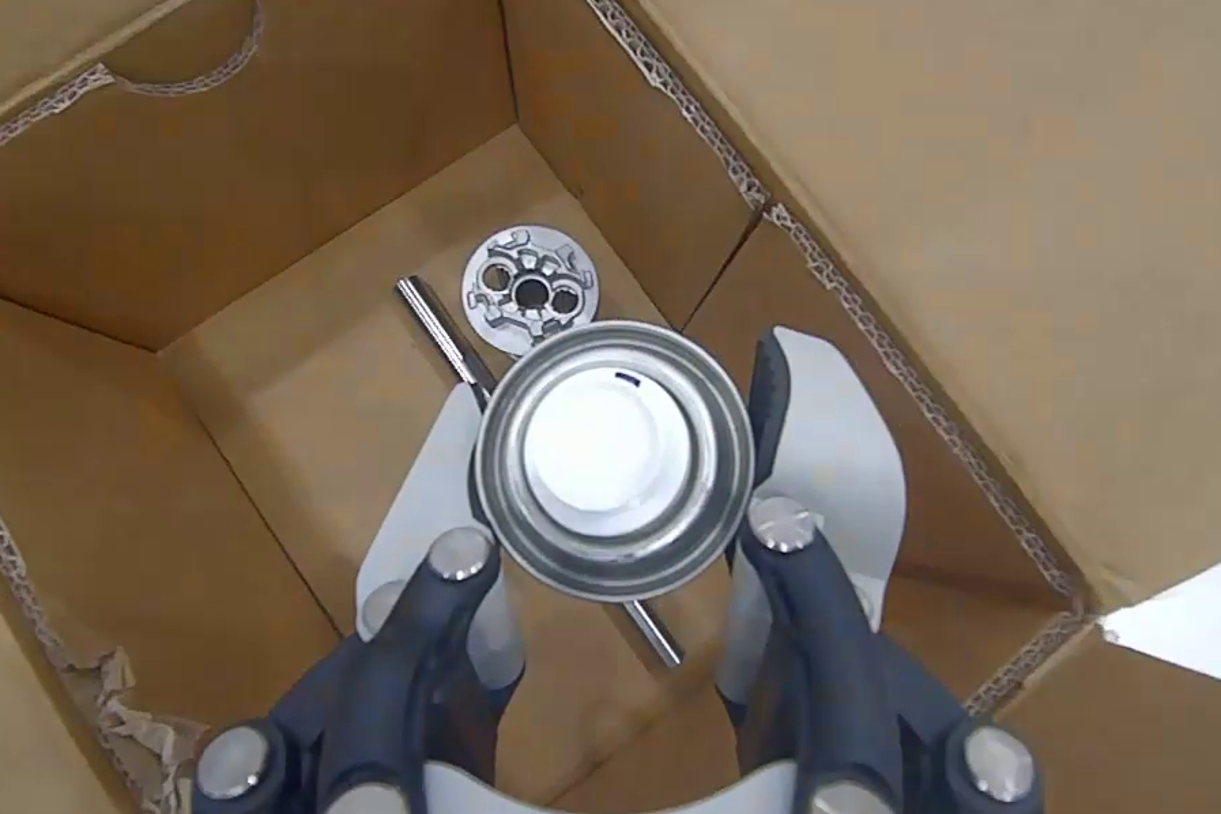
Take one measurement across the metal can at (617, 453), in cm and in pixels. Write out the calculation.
Actual size ≈ 3.9 cm
Edge pixels: (578, 595), (653, 326)
Size in pixels = √((653 - 578)² + (595 - 326)²) = 279 px
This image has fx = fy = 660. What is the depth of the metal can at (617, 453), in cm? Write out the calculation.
Depth = focal length · actual size / size in pixels = 660 · 3.9 / 279 = 9.2 cm
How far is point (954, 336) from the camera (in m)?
0.172
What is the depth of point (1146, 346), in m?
0.154
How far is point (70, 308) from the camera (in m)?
0.250
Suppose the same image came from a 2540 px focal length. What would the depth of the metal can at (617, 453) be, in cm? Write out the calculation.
Depth = focal length · actual size / size in pixels = 2540 · 3.9 / 279 = 35.5 cm
